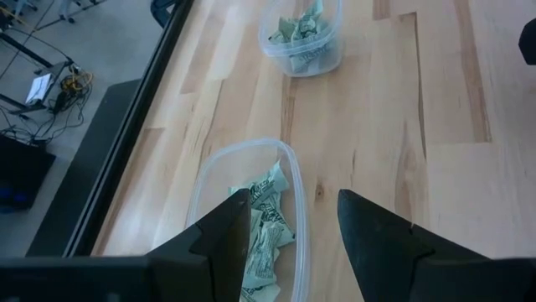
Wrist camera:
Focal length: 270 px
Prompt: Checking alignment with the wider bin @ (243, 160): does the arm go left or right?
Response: Left.

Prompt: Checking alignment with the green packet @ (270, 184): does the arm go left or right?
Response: Left.

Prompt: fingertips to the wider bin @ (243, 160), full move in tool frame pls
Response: Left 0.040 m / down 0.051 m / forward 0.173 m.

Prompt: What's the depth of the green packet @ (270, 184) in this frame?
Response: About 0.232 m.

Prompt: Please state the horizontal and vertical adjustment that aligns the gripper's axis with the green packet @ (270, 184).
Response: Left 0.010 m / down 0.048 m.

